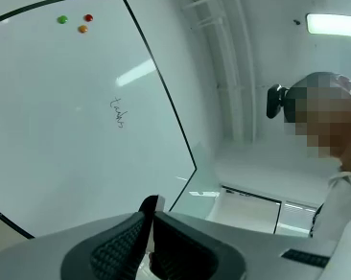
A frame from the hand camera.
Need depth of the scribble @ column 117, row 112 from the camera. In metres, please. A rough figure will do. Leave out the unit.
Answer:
0.54
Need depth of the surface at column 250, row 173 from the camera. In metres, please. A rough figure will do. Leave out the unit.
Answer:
2.37
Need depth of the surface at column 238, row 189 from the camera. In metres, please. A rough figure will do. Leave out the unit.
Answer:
2.28
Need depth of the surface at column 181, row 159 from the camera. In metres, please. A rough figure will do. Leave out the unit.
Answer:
0.94
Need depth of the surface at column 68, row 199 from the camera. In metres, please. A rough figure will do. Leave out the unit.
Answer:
0.39
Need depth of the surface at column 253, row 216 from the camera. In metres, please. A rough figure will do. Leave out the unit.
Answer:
2.32
